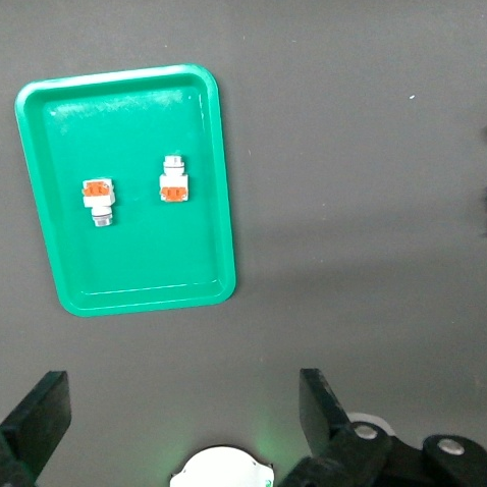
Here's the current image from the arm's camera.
Input: Does the green tray measure wider than 10 cm across?
A) Yes
B) No
Output: A)
Input: Estimate how far from the lens the green tray is.
A) 54 cm
B) 30 cm
Output: A)
